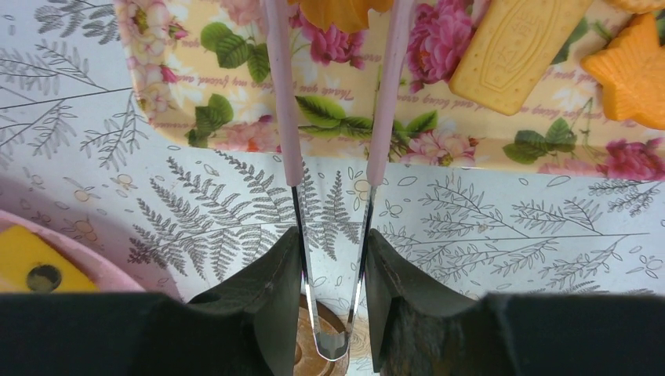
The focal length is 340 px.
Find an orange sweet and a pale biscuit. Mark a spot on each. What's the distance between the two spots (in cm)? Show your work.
Orange sweet: at (626, 66), depth ≈ 13.7 cm
Pale biscuit: at (527, 27), depth ≈ 13.5 cm
Difference across the image ≈ 4.4 cm
Depth difference = 13.7 - 13.5 = 0.2 cm
Straight-line distance = sqrt(difference across the image^2 + depth difference^2) = sqrt(4.4^2 + 0.2^2) = 4.4 cm
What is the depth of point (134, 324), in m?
0.032
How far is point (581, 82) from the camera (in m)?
0.152
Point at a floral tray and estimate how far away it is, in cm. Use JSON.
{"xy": [192, 39], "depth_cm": 15.5}
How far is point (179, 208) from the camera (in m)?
0.204
